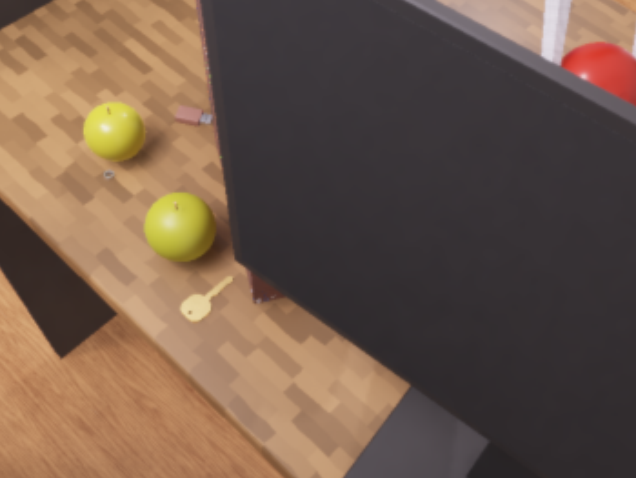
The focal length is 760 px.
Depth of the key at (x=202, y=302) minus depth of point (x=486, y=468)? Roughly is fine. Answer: 13 cm
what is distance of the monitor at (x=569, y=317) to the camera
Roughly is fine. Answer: 37 cm
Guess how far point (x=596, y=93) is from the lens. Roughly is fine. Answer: 27 cm
